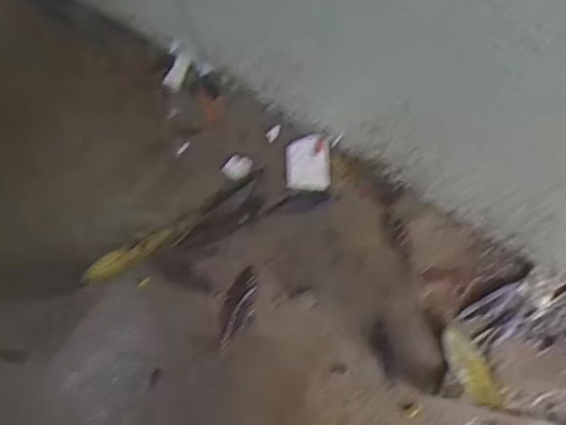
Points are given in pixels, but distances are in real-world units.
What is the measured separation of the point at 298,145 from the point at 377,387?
1.145ft

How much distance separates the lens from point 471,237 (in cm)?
71.9

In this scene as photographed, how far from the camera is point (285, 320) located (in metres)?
0.708

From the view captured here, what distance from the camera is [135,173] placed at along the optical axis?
0.780 m

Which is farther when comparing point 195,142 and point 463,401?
point 195,142

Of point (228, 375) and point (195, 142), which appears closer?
point (228, 375)

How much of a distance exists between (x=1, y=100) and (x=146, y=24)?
0.217 m

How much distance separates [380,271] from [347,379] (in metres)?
0.153

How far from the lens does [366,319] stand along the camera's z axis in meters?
0.712

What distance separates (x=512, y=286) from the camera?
714 mm

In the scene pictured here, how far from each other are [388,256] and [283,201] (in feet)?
0.540

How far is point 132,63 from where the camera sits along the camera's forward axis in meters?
0.818

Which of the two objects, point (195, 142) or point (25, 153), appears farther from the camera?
point (195, 142)

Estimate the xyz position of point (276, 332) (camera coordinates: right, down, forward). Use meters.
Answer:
(-0.008, 0.162, 0.703)

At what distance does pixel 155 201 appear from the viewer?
75.9 cm

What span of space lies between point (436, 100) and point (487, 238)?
201 millimetres

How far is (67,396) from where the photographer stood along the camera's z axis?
0.718 meters

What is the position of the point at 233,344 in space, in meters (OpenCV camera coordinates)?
(-0.067, 0.179, 0.705)

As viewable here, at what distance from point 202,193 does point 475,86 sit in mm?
390

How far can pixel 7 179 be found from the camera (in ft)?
2.184

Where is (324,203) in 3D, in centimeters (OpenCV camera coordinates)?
(5.8, -1.3, 72.9)
